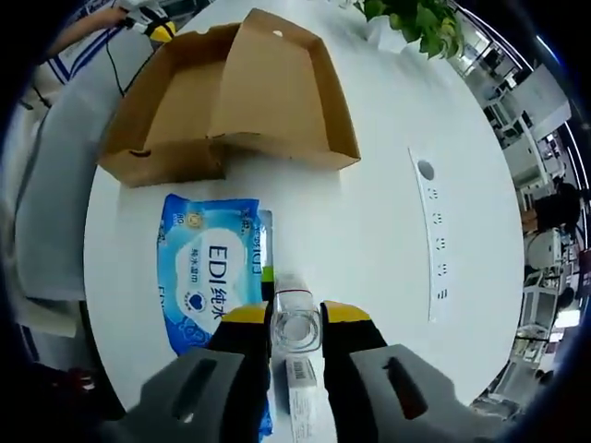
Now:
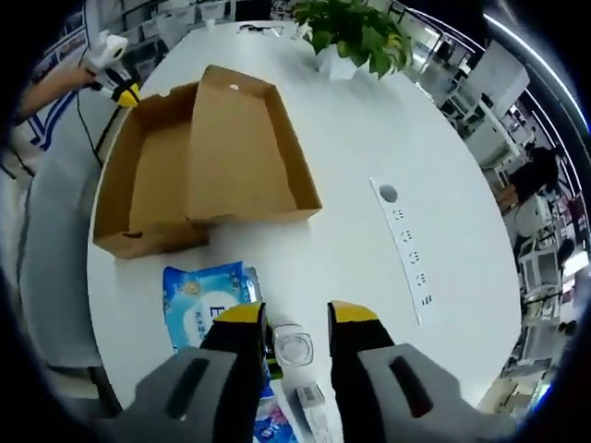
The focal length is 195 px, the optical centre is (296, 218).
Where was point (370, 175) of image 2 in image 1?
[409, 145]
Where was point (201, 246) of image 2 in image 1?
[216, 180]
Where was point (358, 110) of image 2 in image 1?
[404, 83]
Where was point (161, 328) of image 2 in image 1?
[152, 266]
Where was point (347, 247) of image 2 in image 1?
[376, 212]
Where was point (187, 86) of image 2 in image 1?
[228, 25]
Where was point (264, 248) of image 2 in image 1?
[286, 193]
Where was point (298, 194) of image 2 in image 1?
[334, 140]
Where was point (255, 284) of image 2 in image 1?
[268, 231]
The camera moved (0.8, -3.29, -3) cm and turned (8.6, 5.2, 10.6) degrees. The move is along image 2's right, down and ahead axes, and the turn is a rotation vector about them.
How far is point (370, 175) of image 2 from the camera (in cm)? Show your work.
Match in image 1: (409, 145)
Lens distortion: too large to triangulate
Depth by eye ≈ 34.9 cm
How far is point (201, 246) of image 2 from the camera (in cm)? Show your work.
Match in image 1: (216, 180)
Lens distortion: too large to triangulate
Depth by eye ≈ 25.1 cm
